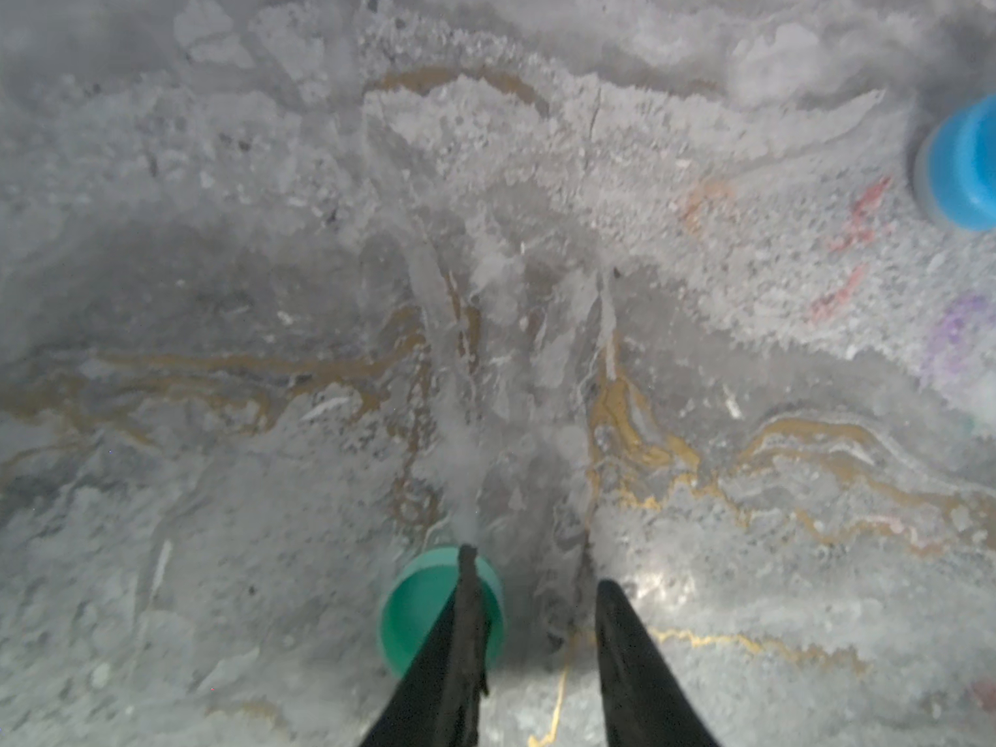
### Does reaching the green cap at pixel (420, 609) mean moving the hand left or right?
left

